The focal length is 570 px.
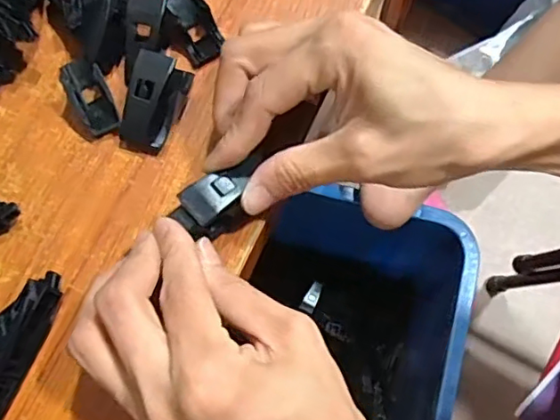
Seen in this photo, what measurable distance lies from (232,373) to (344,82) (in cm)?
10.9

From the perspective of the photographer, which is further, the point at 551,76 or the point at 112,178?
the point at 551,76

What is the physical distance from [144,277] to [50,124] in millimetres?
109

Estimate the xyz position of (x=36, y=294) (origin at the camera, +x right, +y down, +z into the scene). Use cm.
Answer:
(-10.0, 3.5, 23.4)

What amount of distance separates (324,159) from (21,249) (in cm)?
14.0

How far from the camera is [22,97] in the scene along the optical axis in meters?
0.277

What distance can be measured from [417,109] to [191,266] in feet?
0.328

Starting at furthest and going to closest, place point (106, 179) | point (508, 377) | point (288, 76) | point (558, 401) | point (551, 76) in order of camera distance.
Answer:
point (508, 377), point (558, 401), point (551, 76), point (106, 179), point (288, 76)

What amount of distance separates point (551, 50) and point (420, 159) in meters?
0.259

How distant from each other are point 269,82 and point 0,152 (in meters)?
0.137

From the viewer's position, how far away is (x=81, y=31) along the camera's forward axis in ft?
0.908

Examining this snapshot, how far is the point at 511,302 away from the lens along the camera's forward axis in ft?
2.675

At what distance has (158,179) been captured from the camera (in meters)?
0.263

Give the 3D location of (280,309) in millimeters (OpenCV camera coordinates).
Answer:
(0, 37, 214)

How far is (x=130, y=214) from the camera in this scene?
0.845 feet

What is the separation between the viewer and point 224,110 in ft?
0.794

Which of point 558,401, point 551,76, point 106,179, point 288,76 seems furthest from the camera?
point 558,401

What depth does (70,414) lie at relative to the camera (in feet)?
0.756

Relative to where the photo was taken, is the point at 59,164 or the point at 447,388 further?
the point at 447,388

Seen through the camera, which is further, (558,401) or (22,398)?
(558,401)

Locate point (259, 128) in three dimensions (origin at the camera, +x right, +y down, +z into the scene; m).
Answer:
(-0.008, -0.032, 0.226)

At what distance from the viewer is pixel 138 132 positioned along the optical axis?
266 millimetres

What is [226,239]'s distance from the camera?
25.1cm
